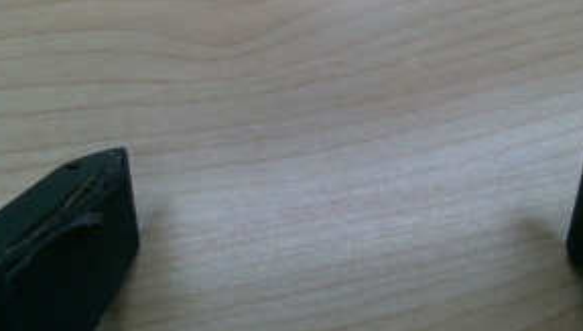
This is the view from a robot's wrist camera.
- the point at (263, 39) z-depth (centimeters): 11.9
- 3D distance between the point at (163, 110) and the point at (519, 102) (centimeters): 8.9
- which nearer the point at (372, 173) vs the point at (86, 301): point at (86, 301)
